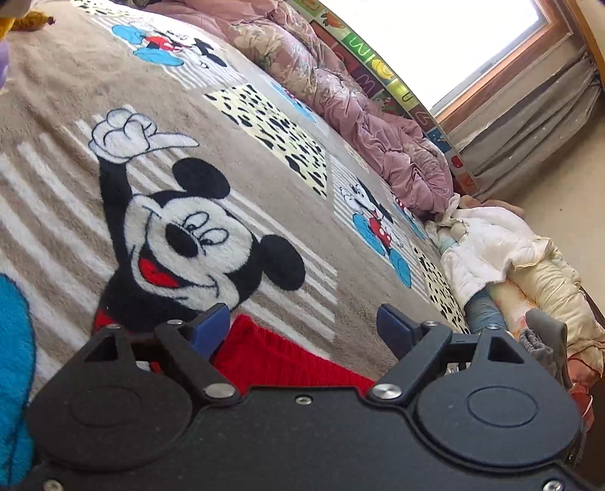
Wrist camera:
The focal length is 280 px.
- please estimate depth for the red knitted garment located at column 280, row 359
[cm] Number only.
= 18.0
- Could you tell me how far apart the crumpled pink duvet located at column 340, row 94 and the point at column 212, row 184 really are? [cm] Number only.
= 100.9
- What is the distance between the camera and the crumpled pink duvet located at column 340, row 94? [cm] Number only.
= 106.2
- The point at column 162, row 291 — depth? [cm] Number only.
= 15.5
- How far apart are the point at column 402, row 26 and the red knitted garment located at column 280, row 359 in real space, point to point? [cm] Number only.
= 170.1
- Who's closer to the camera, the point at column 155, row 234 or the point at column 402, row 26?
= point at column 155, row 234
- What distance is there between the point at column 239, row 374 and the point at column 493, row 435? [cm] Number only.
= 14.0
